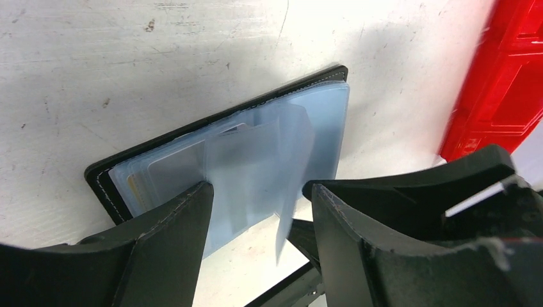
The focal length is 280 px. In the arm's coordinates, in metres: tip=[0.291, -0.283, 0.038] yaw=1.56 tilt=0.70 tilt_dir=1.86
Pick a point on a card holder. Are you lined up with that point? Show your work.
Card holder: pixel (224, 137)
Where the gripper would land if lowered straight down: (237, 167)
Offset right in the picture ≈ -0.006 m
Offset up in the picture ≈ 0.023 m
Picture right, in the arm's axes = (cos(yaw), sin(yaw)) = (cos(1.56), sin(1.56)) = (0.011, 1.000)
Picture up, in the arm's axes = (-sin(yaw), cos(yaw)) = (-1.000, 0.011)
Move = offset right · picture right + offset up · picture up = -0.006 · (0.011, 1.000) + 0.023 · (-1.000, 0.011) = (-0.023, -0.006) m
New position = tip + move = (0.291, -0.283) + (-0.023, -0.006) = (0.268, -0.289) m
Distance to move = √((-0.023)² + (-0.006)²) = 0.024 m
Lined up (within 0.02 m)? 0.024 ≥ 0.02, so no
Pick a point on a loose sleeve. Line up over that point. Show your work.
Loose sleeve: pixel (296, 166)
Where the gripper would land if lowered straight down: (237, 167)
Offset right in the picture ≈ 0.043 m
Offset up in the picture ≈ -0.021 m
Picture right, in the arm's axes = (cos(yaw), sin(yaw)) = (cos(1.56), sin(1.56)) = (0.011, 1.000)
Picture up, in the arm's axes = (-sin(yaw), cos(yaw)) = (-1.000, 0.011)
Move = offset right · picture right + offset up · picture up = 0.043 · (0.011, 1.000) + (-0.021) · (-1.000, 0.011) = (0.021, 0.043) m
New position = tip + move = (0.291, -0.283) + (0.021, 0.043) = (0.312, -0.240) m
Distance to move = √(0.021² + 0.043²) = 0.048 m
Lined up to begin with (within 0.02 m)? 0.048 ≥ 0.02, so no
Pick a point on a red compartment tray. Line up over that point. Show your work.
Red compartment tray: pixel (506, 83)
Where the gripper would land if lowered straight down: (237, 167)
Offset right in the picture ≈ 0.346 m
Offset up in the picture ≈ -0.032 m (measured parallel to the ground, though from here the point appears above the landing spot)
Picture right, in the arm's axes = (cos(yaw), sin(yaw)) = (cos(1.56), sin(1.56)) = (0.011, 1.000)
Picture up, in the arm's axes = (-sin(yaw), cos(yaw)) = (-1.000, 0.011)
Move = offset right · picture right + offset up · picture up = 0.346 · (0.011, 1.000) + (-0.032) · (-1.000, 0.011) = (0.036, 0.346) m
New position = tip + move = (0.291, -0.283) + (0.036, 0.346) = (0.327, 0.063) m
Distance to move = √(0.036² + 0.346²) = 0.348 m
Lined up to begin with (within 0.02 m)? 0.348 ≥ 0.02, so no
